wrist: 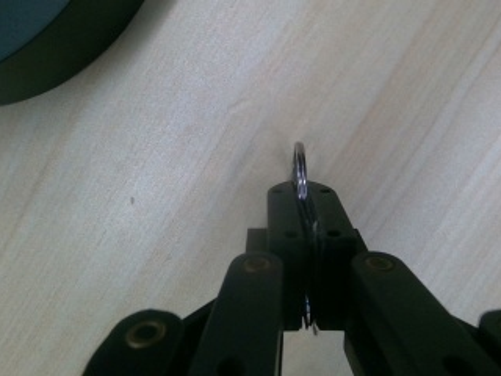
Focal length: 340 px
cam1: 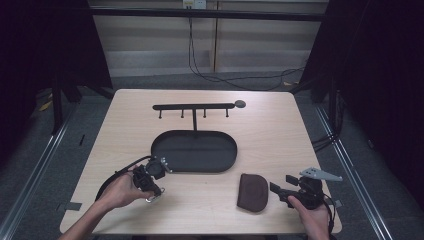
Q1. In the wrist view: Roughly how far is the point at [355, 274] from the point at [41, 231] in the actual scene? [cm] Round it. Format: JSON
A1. {"estimate_cm": 11}

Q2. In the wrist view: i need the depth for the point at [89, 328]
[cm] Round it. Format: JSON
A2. {"estimate_cm": 13}

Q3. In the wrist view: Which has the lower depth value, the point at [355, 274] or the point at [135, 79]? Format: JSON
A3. {"estimate": "point at [355, 274]"}

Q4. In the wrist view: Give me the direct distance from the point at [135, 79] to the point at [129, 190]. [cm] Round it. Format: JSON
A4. {"estimate_cm": 4}

